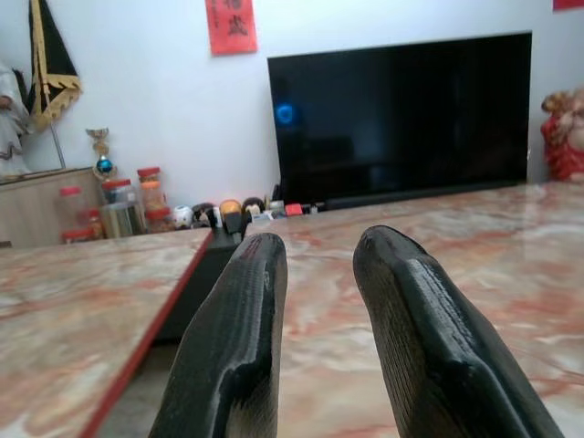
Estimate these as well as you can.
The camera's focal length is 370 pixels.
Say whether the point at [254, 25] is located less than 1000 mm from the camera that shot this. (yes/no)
no
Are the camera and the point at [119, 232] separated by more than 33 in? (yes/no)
yes
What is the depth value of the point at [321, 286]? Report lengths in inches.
It's 21.7 in away.
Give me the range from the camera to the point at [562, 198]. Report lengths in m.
Depth: 1.010 m.
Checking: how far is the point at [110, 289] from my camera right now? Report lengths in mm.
That's 625 mm.
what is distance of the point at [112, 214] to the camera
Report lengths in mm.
It's 1341 mm away.
